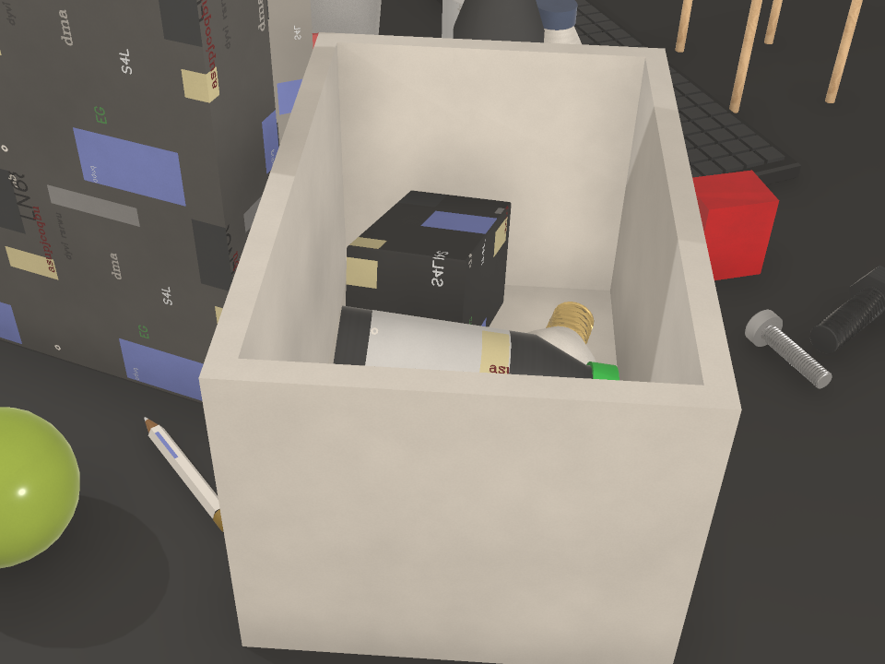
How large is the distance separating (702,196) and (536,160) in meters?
0.12

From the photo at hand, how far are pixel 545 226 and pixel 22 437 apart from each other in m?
0.34

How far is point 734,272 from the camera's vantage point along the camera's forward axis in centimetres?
74.4

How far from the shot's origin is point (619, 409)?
40.3 centimetres

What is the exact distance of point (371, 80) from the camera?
2.104 feet

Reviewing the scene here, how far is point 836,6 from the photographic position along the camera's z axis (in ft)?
3.61

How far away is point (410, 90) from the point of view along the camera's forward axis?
64.4 centimetres

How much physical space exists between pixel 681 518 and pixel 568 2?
0.45 meters

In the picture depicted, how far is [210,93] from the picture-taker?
50.1 cm

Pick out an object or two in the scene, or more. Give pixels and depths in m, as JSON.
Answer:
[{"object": "box", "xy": [432, 259], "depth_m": 0.564}, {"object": "block", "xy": [736, 221], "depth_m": 0.715}]

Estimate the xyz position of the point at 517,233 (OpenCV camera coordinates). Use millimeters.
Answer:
(48, -63, 704)

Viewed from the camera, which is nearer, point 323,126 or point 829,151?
point 323,126

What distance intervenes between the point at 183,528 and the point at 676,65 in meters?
0.65

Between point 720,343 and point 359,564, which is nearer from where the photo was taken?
point 720,343

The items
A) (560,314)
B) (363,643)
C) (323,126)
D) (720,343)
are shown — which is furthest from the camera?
(560,314)

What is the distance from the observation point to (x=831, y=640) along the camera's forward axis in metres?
0.53

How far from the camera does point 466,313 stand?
578mm

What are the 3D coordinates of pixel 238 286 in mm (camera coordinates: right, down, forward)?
(-84, -19, 450)
